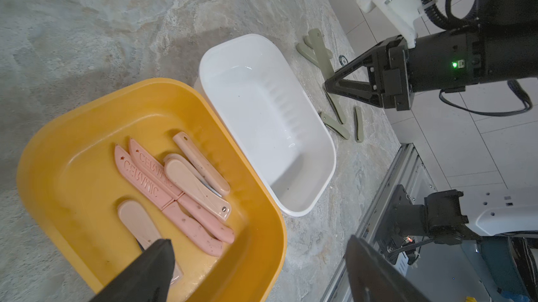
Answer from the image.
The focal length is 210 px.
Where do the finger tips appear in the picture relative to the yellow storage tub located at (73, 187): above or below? below
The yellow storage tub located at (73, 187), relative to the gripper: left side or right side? left
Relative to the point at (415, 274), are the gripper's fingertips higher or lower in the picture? higher
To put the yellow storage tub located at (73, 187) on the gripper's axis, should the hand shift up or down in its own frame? down
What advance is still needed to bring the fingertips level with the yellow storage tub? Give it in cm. approx. 9.4 cm
